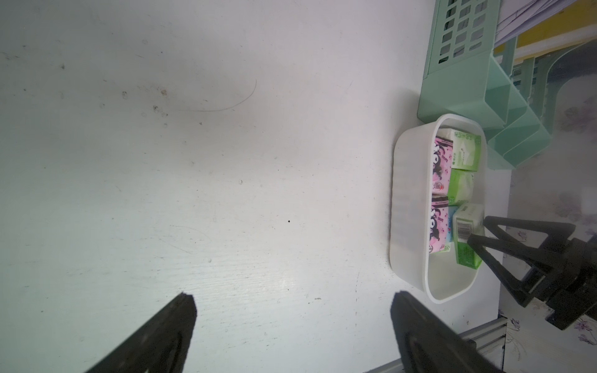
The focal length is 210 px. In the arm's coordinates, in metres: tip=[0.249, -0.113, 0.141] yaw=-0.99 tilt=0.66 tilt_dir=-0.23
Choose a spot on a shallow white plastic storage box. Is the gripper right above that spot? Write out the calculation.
Shallow white plastic storage box: pixel (434, 272)
Where the gripper would land: (229, 233)
Error right in the image ≈ 0.331 m
Error up in the image ≈ -0.099 m
Image right, in the arm's axes = (cos(yaw), sin(yaw)) = (cos(-0.99), sin(-0.99)) = (0.549, -0.836)
Image up, in the arm's axes = (-sin(yaw), cos(yaw)) = (0.836, 0.549)
Move = error right * image right + error up * image up = 0.331 * (0.549, -0.836) + (-0.099) * (0.836, 0.549) = (0.099, -0.331) m
New position = tip + move = (0.249, -0.113) + (0.099, -0.331) = (0.348, -0.444) m
Distance to move = sqrt(0.099^2 + (-0.331)^2) = 0.345 m
Lined up (within 0.02 m)? 0.345 >= 0.02, so no
